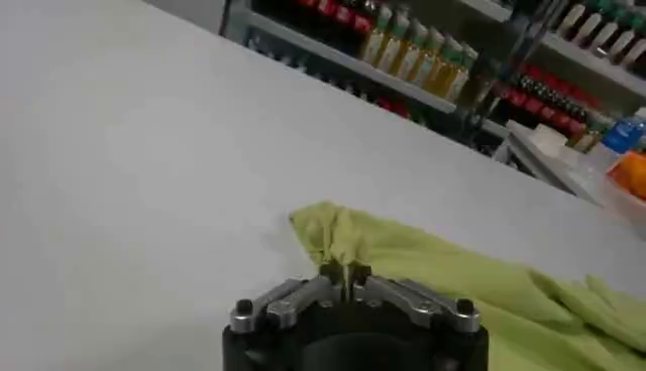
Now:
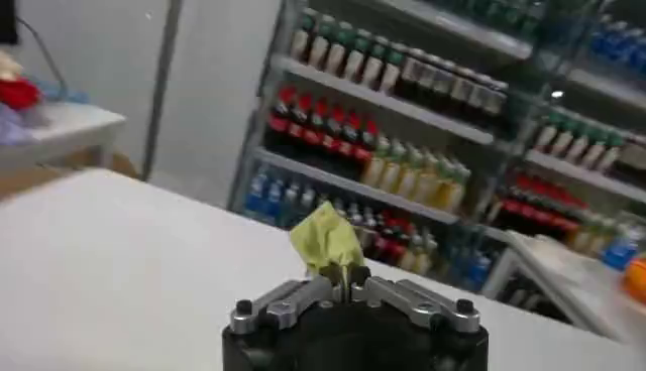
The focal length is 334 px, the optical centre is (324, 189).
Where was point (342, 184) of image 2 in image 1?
[339, 60]
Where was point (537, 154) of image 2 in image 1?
[557, 39]
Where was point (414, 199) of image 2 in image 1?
[413, 81]
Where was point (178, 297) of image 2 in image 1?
[107, 62]
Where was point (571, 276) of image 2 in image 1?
[568, 162]
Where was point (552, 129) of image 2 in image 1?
[581, 8]
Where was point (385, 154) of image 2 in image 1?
[386, 26]
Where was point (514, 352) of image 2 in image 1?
[492, 189]
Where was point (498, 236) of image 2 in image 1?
[497, 131]
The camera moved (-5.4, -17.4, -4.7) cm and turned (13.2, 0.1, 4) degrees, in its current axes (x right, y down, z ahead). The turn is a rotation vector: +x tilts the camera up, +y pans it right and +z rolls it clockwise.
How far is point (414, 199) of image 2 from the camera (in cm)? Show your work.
Match in image 1: (413, 81)
Lens distortion: small
With the camera's turn undone = (413, 81) rotated by (-13.2, -0.1, -4) degrees = (403, 156)
Disparity in y = 156 - 199 = -43 px
Pixels from centre = 156 - 189 = -33 px
Depth = (focal length * move down - pixels from centre * move ahead) / disparity = (334 * (-17.4) - (-33) * (-4.7)) / (-43) = (-5811.6 - 155.1) / (-43) = -5966.7 / (-43) = 138.8 cm
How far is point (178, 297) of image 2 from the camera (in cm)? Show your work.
Match in image 1: (107, 62)
Lens distortion: small
With the camera's turn undone = (107, 62) rotated by (-13.2, -0.1, -4) degrees = (112, 158)
Disparity in y = 158 - 297 = -139 px
Pixels from centre = 158 - 189 = -31 px
Depth = (focal length * move down - pixels from centre * move ahead) / disparity = (334 * (-17.4) - (-31) * (-4.7)) / (-139) = (-5811.6 - 145.7) / (-139) = -5957.3 / (-139) = 42.9 cm
